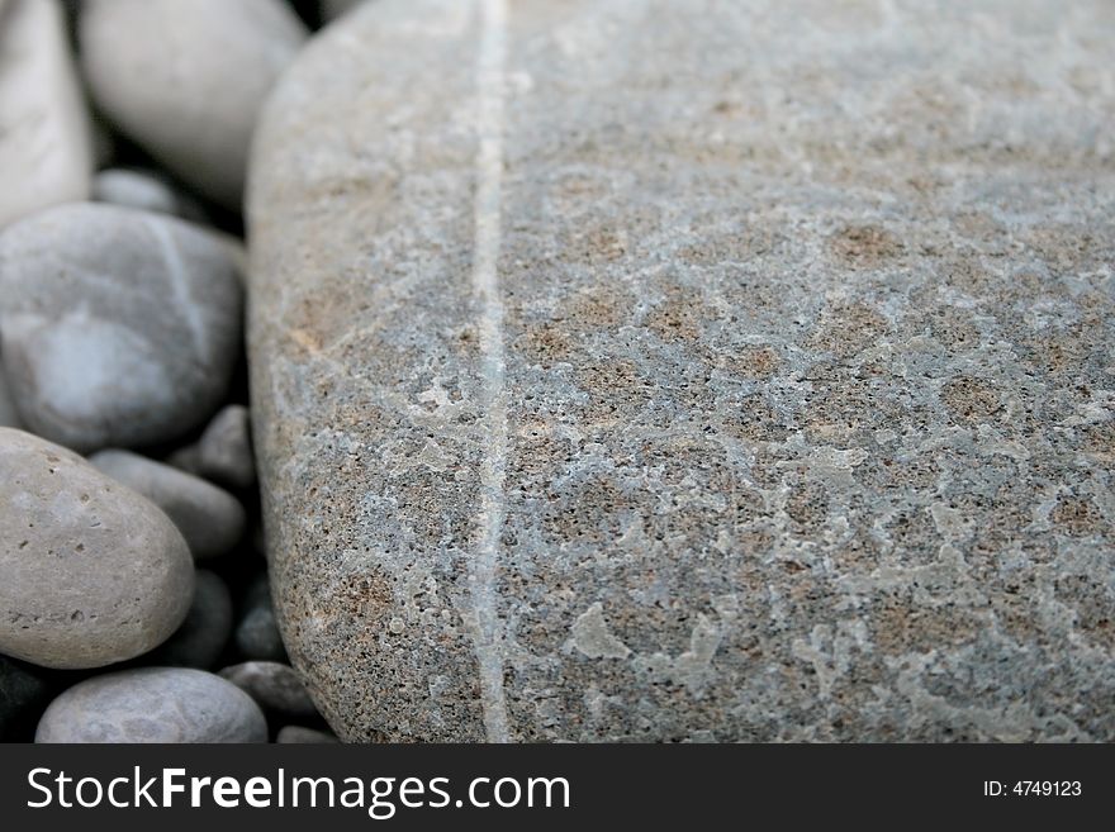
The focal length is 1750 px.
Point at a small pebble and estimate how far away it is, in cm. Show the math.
Pixel: (152, 711)
Edge pixels: (46, 711), (259, 708)
Size in the image = sqrt((259 - 46)**2 + (711 - 708)**2) = 213 px
Real size ~ 3.8 cm
Depth = focal length * real size / size in the image = 1750 * 3.8 / 213 = 31.2 cm
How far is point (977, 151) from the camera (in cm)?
36.4
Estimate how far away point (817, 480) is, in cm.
30.8
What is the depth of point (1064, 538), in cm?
30.1
